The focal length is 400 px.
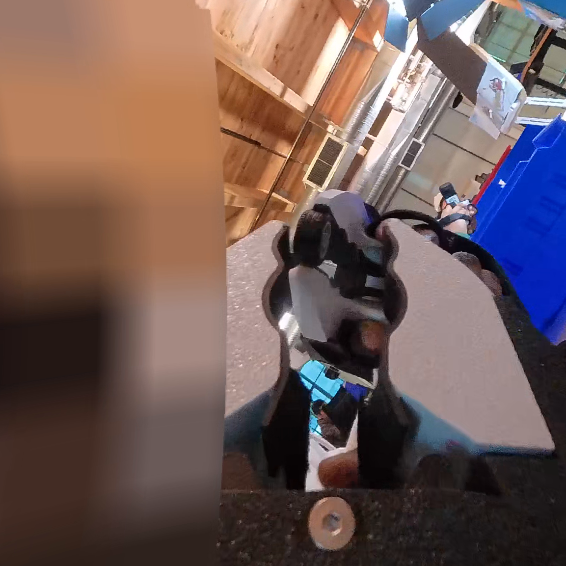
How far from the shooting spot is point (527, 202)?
0.340m

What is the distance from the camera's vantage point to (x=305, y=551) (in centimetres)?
5.1

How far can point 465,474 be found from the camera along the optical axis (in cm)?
6.3

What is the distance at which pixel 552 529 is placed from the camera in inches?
2.01

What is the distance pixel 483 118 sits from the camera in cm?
124.8

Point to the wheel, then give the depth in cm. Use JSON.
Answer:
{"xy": [311, 240], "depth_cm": 14.0}

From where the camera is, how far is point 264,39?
12.543ft

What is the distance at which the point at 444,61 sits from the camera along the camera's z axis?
1229 mm
